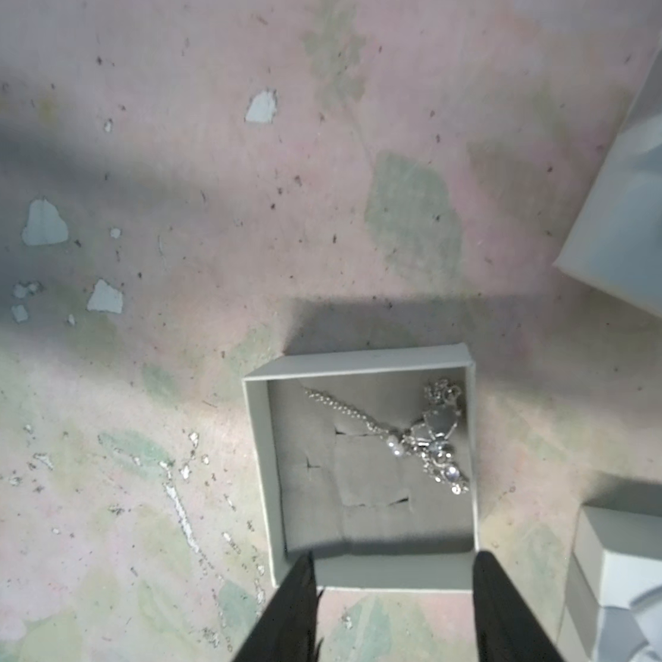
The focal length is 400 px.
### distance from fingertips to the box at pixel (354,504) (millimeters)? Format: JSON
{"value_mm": 65}

